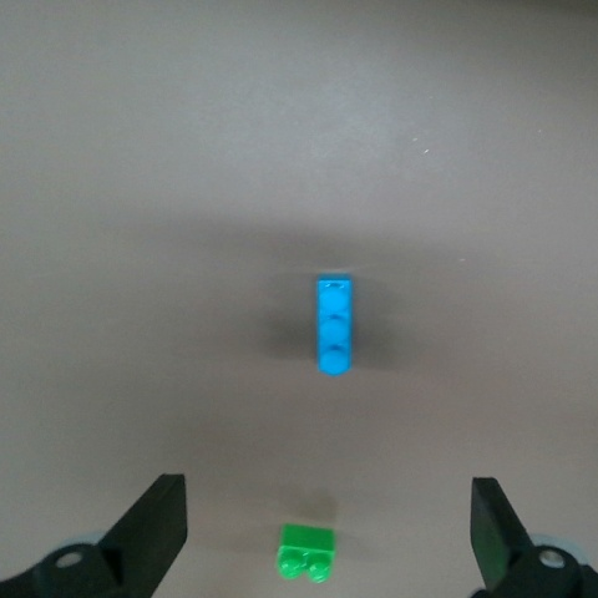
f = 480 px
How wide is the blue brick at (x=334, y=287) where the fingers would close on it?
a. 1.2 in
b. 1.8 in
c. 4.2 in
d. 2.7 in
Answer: a
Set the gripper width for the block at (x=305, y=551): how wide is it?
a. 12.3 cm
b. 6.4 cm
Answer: b
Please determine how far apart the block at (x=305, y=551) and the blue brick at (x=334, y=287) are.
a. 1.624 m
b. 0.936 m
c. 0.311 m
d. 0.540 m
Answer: c
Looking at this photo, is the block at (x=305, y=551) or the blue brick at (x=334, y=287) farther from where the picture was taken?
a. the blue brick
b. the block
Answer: b
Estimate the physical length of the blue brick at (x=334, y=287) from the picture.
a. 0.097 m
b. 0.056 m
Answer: a
